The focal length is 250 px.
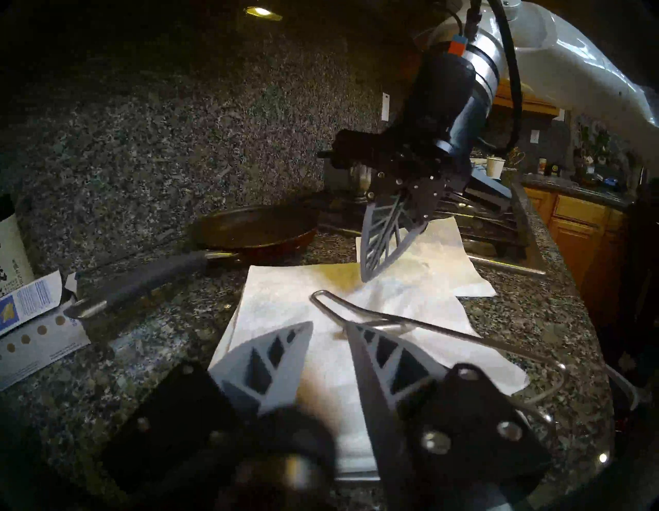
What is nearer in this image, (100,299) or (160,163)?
(100,299)

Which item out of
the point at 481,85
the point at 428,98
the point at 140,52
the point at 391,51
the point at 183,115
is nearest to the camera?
the point at 428,98

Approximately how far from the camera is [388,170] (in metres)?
0.19

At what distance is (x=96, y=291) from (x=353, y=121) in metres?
0.89

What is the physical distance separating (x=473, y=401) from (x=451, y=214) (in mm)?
525

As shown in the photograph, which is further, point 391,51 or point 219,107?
point 391,51

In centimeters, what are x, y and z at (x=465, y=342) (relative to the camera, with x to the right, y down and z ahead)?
(8.7, 5.5, 15.2)

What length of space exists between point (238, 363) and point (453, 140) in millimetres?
189

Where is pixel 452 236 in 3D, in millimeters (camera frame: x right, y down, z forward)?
(191, -31, 377)

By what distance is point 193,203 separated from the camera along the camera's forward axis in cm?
45.1

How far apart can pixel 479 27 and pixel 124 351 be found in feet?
1.37

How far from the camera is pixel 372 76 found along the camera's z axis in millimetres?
876

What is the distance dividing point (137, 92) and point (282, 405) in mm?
472

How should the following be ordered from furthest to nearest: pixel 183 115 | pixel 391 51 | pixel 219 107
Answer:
pixel 391 51 > pixel 219 107 > pixel 183 115

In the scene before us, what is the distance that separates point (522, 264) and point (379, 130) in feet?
2.94

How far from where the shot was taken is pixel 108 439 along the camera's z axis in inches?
4.80

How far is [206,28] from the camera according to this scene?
36.1cm

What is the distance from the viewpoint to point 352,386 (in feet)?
0.41

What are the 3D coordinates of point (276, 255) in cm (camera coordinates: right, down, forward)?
(-6.9, -0.1, 33.5)

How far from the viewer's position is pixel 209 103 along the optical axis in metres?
0.42

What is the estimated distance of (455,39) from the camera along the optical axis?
0.13 meters

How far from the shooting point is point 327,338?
0.16 metres

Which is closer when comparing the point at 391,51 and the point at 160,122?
the point at 160,122
